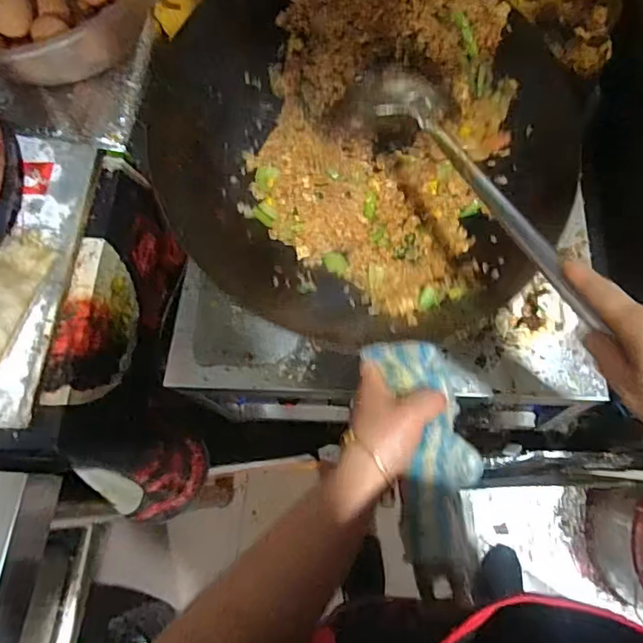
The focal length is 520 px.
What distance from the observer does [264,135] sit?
54.2 cm

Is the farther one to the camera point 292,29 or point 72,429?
point 72,429

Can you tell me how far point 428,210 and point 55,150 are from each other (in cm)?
44.5

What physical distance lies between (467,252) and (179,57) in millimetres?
327

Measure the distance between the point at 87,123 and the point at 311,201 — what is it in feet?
1.053

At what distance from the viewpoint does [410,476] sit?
372 millimetres

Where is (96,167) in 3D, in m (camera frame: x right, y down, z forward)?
(-0.259, -0.183, 0.634)

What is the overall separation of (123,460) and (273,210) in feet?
1.166

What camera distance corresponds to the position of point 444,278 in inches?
19.93

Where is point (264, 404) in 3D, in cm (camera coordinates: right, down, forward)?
(-6.0, 9.2, 61.1)

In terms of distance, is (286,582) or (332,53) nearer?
(286,582)

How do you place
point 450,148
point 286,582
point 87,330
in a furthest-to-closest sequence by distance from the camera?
point 87,330
point 450,148
point 286,582

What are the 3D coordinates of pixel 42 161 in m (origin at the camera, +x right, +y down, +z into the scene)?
(-0.320, -0.189, 0.636)

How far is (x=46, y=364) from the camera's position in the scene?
560 mm

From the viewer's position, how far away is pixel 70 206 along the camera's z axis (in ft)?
2.030

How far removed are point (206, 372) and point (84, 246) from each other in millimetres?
195

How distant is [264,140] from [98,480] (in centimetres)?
42.2

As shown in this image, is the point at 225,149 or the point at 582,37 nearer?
the point at 225,149

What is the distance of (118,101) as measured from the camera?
0.653 m

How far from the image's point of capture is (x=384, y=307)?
49.6cm

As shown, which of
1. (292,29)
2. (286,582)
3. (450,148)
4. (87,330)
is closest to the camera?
(286,582)

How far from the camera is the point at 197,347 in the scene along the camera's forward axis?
61.4 centimetres

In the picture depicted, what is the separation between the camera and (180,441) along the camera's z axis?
0.719 metres
